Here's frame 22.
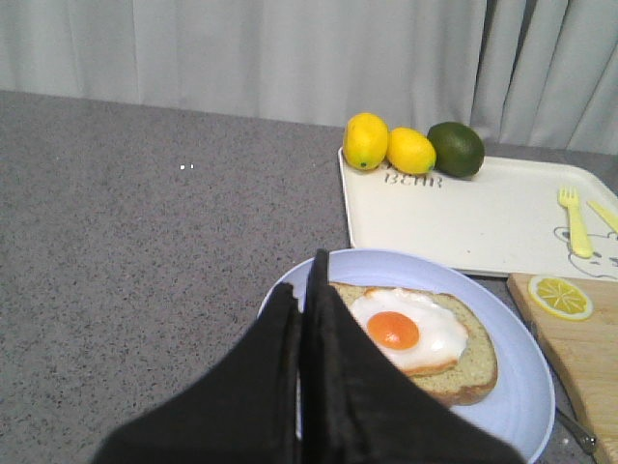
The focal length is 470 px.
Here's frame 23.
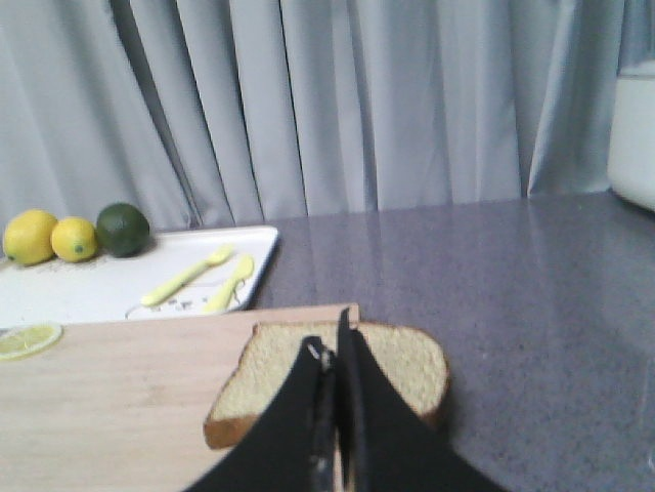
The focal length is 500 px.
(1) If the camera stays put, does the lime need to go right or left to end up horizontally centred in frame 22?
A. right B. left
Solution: B.
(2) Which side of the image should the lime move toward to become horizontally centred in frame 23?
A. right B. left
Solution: A.
